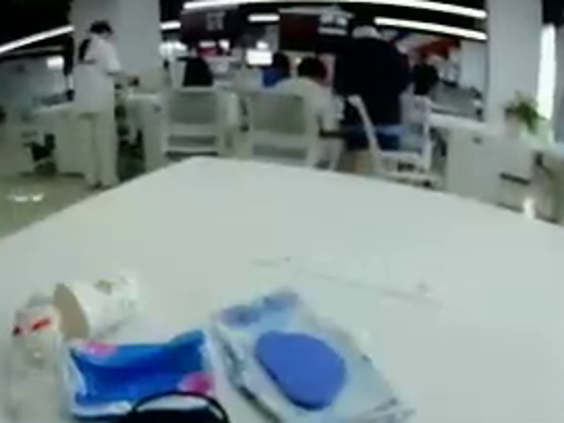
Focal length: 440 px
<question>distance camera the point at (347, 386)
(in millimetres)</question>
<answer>Estimated at 373 millimetres.</answer>
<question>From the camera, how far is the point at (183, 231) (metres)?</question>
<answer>The point at (183, 231) sits about 0.729 metres away.</answer>
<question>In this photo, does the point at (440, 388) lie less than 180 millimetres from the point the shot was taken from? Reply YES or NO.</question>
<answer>NO</answer>
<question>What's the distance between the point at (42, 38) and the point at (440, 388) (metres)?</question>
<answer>That's roughly 6.273 metres.</answer>
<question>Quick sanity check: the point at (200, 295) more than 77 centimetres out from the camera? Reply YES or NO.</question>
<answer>NO</answer>
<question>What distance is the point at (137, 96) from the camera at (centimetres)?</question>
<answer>Estimated at 360.1 centimetres.</answer>
